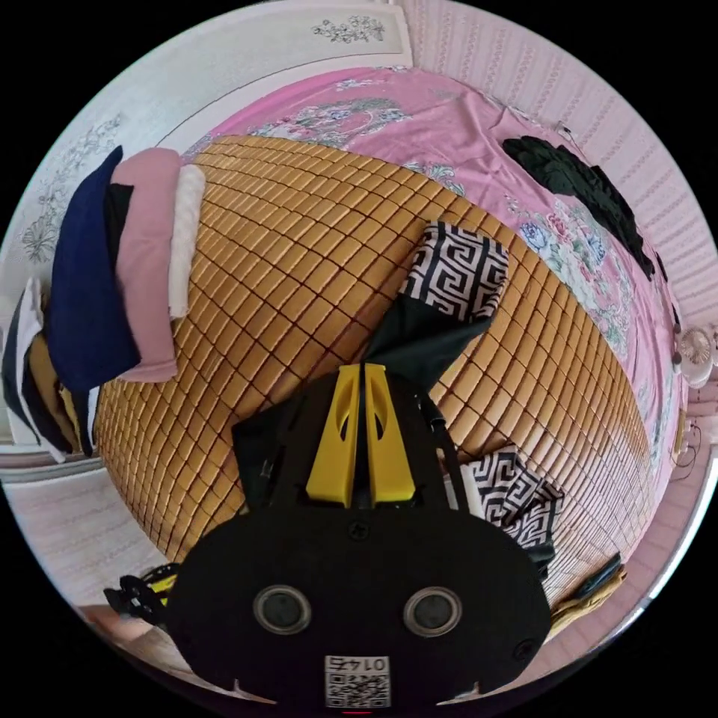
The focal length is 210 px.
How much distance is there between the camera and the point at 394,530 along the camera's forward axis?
0.04 metres

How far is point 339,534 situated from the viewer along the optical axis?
0.04 metres

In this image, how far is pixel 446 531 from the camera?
42mm

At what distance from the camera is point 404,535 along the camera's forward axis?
42 millimetres

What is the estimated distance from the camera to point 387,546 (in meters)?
0.04

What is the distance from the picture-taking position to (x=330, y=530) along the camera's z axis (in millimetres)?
44

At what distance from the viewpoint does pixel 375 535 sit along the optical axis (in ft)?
0.14

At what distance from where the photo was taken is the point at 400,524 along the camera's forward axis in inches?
1.77

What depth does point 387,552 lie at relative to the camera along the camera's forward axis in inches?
1.52
